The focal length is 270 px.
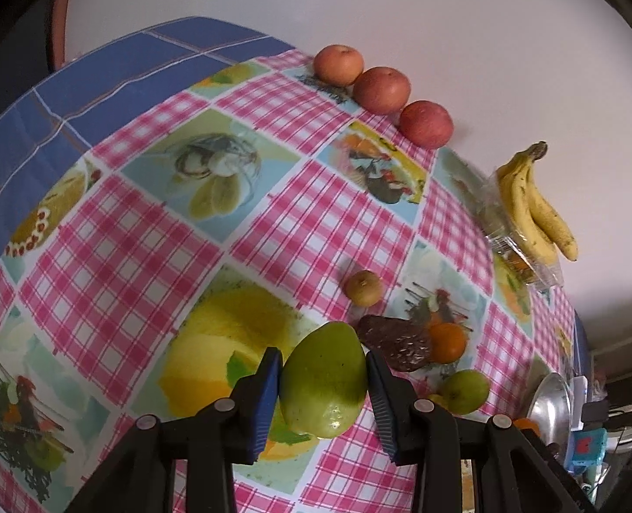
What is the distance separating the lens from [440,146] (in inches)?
13.01

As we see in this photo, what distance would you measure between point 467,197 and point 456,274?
0.16 meters

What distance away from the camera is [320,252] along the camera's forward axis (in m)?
0.20

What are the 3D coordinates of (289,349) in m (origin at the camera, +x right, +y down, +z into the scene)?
(-0.017, 0.059, 0.163)

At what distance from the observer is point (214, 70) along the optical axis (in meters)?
0.26

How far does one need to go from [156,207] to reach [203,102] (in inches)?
5.50

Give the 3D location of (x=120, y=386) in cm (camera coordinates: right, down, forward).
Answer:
(-11.7, 7.2, 11.2)

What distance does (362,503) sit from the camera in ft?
0.42

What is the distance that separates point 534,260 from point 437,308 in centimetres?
19.7

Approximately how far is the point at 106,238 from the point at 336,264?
0.567 ft

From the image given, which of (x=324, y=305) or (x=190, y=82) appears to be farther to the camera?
(x=190, y=82)

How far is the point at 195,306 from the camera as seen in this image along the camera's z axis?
0.498 feet

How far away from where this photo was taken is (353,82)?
1.065 feet

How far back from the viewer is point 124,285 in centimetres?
13.8

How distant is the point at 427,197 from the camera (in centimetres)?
28.5

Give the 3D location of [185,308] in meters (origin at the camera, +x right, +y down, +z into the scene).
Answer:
(-0.080, 0.030, 0.149)

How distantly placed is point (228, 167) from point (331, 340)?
0.17 m

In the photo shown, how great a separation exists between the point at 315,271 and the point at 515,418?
11.82 inches

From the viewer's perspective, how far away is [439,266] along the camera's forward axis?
0.798ft

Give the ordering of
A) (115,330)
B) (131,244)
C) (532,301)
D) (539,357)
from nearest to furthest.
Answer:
(115,330), (131,244), (539,357), (532,301)

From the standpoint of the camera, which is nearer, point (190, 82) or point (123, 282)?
point (123, 282)

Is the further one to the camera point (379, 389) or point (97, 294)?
point (97, 294)

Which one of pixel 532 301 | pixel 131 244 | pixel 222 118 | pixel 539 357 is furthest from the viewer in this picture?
pixel 532 301
